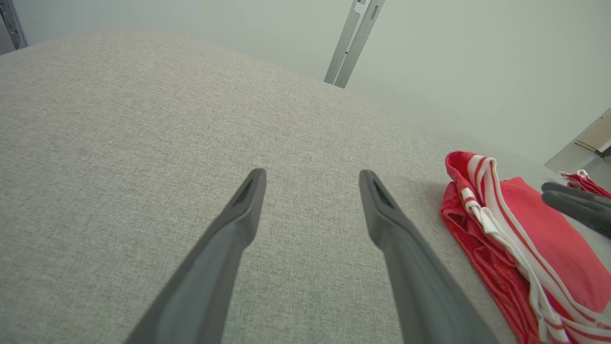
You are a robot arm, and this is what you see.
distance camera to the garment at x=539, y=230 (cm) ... 24
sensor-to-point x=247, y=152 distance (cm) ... 23
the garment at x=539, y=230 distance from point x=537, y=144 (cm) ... 97
